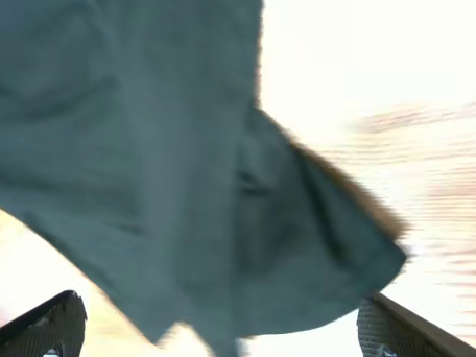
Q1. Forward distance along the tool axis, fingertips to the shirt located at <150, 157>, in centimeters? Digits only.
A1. 16.7

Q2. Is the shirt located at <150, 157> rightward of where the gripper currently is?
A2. no

